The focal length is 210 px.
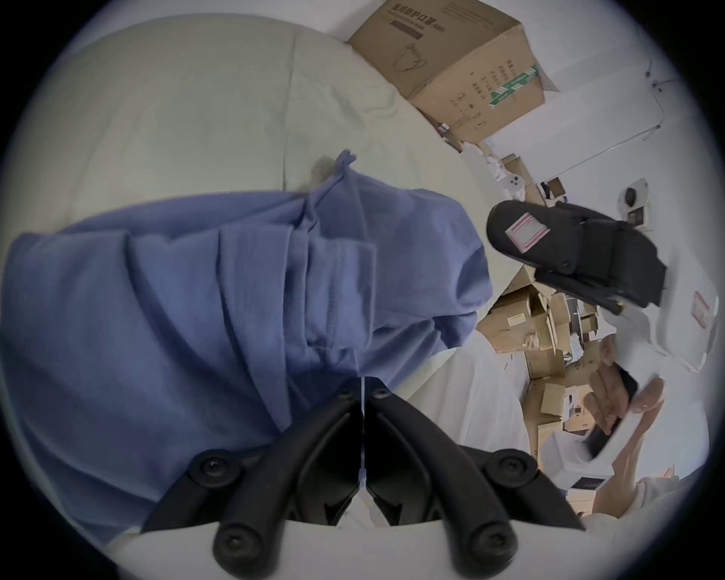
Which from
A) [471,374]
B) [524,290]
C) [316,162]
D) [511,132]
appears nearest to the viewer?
[316,162]

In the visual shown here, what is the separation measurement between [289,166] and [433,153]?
372 mm

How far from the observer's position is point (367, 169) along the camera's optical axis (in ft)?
0.69

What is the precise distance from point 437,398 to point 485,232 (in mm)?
379

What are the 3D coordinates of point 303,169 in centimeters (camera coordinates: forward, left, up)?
(15.6, 4.9, 10.1)

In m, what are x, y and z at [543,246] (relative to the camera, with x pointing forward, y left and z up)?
(0.092, -0.102, 0.025)

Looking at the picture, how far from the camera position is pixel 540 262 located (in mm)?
93

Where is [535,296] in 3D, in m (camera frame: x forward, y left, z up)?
(0.911, -0.924, -0.032)

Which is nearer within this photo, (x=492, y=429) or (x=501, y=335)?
(x=492, y=429)

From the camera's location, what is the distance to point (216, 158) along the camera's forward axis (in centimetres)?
11.2

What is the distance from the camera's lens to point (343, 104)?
0.762 feet

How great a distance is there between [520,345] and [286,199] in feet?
4.31

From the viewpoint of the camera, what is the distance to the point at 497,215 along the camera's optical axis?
11.0cm

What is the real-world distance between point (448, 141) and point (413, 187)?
0.46m

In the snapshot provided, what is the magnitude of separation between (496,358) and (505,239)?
200mm

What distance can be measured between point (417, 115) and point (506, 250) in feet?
1.91

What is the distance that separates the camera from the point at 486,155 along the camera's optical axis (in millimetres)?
553

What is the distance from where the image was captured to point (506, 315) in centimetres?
100.8

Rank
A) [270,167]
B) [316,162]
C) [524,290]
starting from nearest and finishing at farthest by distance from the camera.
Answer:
[270,167], [316,162], [524,290]

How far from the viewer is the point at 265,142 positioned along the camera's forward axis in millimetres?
140

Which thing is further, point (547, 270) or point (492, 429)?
point (492, 429)

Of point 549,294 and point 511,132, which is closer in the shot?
point 549,294

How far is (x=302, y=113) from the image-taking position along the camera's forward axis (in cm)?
17.8
